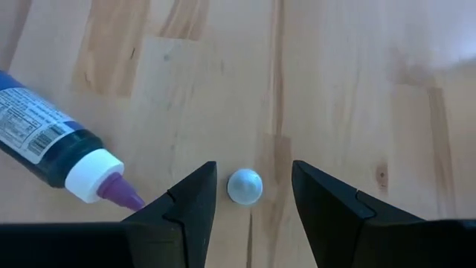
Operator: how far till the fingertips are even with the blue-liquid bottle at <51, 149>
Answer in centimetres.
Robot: 1.5 centimetres.
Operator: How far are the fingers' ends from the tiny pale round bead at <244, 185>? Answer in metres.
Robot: 0.039 metres.
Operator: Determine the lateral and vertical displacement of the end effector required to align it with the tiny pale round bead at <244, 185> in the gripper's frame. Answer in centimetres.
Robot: Left: 0.6 centimetres and down: 2.5 centimetres.
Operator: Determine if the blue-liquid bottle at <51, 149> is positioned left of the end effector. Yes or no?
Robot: Yes.
